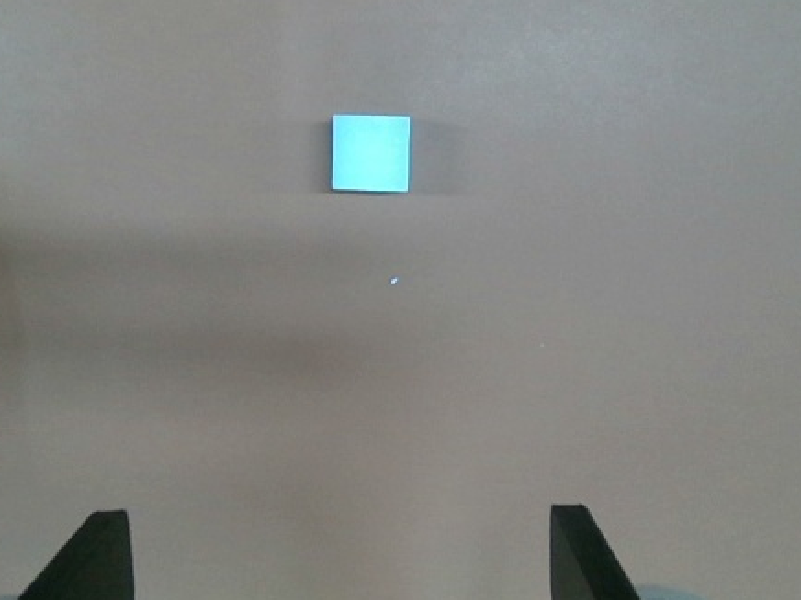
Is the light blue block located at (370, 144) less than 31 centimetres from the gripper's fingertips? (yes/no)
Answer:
No.
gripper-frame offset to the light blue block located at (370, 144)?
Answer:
0.1 centimetres right; 10.5 centimetres up; 40.8 centimetres forward.
